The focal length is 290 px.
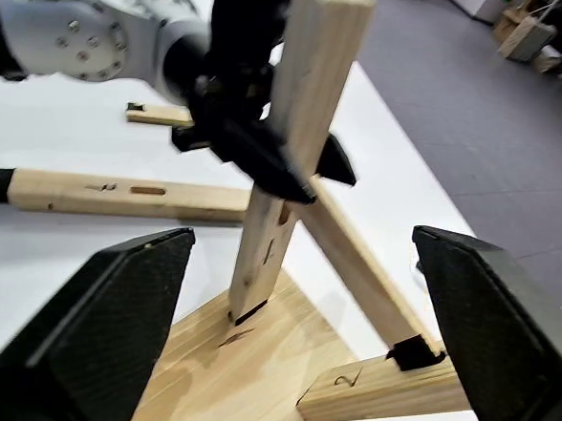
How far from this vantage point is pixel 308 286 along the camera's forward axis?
1.029ft

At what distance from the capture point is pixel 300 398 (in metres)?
0.225

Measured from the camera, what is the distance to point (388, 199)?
1.463ft

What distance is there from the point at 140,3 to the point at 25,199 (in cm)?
19.4

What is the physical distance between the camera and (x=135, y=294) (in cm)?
7.0

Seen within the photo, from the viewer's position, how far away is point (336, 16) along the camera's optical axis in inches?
4.18

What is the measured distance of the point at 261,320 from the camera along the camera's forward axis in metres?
0.251

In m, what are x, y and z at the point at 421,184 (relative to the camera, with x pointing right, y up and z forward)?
(0.245, 0.045, 0.494)

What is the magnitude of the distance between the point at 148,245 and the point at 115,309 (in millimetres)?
19

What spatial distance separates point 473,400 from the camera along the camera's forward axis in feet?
0.210

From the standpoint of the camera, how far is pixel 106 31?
0.190 m

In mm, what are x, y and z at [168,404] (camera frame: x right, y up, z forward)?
(-77, -133, 201)

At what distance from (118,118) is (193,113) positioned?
282 millimetres

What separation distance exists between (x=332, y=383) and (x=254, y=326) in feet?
0.249

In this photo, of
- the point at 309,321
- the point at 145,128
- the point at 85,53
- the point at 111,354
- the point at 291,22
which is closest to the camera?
the point at 111,354

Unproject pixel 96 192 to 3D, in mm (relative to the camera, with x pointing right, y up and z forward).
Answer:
(-172, 17, 282)

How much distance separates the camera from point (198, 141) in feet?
0.536

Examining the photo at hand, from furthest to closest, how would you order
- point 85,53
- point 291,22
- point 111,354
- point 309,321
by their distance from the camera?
point 309,321
point 85,53
point 291,22
point 111,354

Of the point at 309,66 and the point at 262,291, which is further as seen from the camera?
the point at 262,291

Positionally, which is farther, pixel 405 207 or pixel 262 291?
pixel 405 207

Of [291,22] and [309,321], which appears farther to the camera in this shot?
[309,321]

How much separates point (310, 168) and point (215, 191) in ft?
0.618

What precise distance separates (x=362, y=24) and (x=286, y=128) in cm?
5.0
